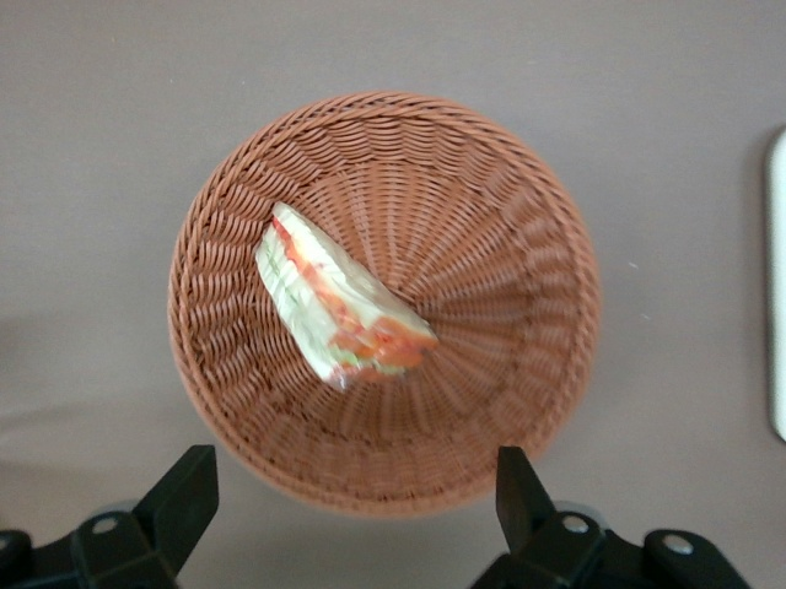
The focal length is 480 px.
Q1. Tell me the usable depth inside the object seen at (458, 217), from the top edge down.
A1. about 5 centimeters

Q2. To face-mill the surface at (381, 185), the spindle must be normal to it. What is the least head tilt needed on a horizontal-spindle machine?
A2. about 89 deg

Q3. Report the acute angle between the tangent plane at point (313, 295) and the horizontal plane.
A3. about 52 deg

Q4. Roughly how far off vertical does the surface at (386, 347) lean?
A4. about 29 deg

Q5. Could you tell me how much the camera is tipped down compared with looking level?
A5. about 82 deg

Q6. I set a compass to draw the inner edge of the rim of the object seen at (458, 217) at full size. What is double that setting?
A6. about 27 centimeters

